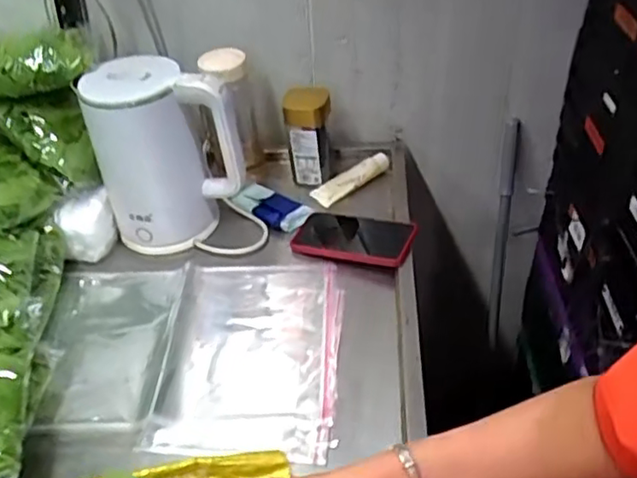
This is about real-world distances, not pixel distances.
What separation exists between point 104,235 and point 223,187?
17.2cm

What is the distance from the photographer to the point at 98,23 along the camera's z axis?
0.89 m

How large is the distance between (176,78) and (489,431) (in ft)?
1.77

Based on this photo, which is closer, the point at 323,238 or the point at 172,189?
the point at 172,189

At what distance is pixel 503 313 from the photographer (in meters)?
1.21

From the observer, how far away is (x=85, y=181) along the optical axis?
81.2cm

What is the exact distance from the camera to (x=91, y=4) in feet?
2.87

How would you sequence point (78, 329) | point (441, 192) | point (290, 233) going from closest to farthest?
point (78, 329), point (290, 233), point (441, 192)

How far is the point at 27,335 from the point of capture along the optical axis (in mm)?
629

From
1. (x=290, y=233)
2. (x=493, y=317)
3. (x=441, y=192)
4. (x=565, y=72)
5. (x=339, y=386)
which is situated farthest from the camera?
(x=565, y=72)

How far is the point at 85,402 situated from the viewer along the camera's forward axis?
2.261 feet

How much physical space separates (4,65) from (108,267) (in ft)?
0.93

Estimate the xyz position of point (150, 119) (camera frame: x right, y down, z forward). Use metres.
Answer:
(-0.205, -0.146, 0.758)

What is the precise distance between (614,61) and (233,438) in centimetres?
62.2

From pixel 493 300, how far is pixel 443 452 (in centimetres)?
81.5

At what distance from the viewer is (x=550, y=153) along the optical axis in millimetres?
1019

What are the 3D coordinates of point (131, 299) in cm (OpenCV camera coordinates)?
(-24.7, 7.9, 81.7)

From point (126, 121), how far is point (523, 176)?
62.5 centimetres

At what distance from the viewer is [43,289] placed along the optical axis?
2.551 feet

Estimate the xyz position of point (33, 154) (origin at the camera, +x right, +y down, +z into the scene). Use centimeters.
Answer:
(-36.8, -11.0, 80.1)

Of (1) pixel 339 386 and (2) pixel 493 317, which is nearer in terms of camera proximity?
(1) pixel 339 386

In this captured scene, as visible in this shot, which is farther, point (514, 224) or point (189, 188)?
point (514, 224)

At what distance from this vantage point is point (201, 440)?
63.8cm
